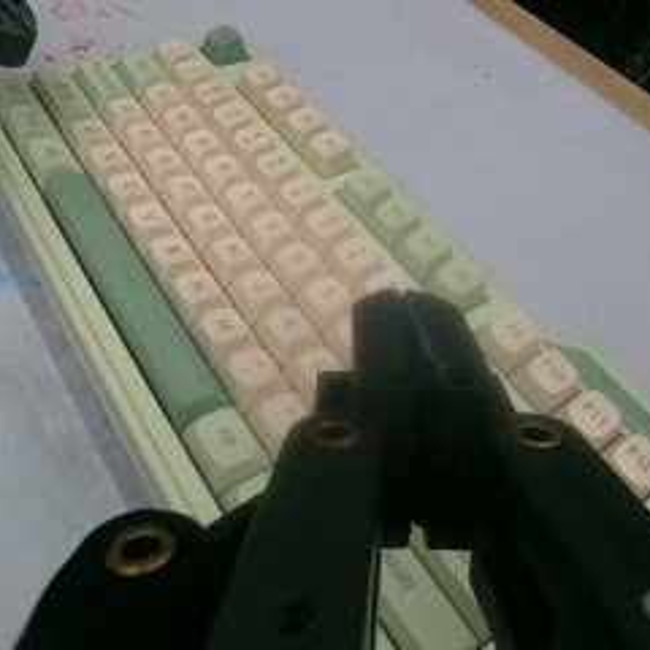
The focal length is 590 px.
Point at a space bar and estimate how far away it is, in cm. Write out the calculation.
Pixel: (174, 366)
Edges: (106, 308), (152, 281)
Span in the image = sqrt((152 - 106)^2 + (308 - 281)^2) = 53 px
Actual span: about 1.7 cm
Distance from the camera = focal length * actual span / span in the image = 590 * 1.7 / 53 = 18.9 cm
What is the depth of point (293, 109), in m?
0.267
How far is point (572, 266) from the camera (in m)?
0.296
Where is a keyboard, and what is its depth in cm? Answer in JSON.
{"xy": [212, 223], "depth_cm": 21.8}
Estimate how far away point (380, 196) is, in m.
0.238
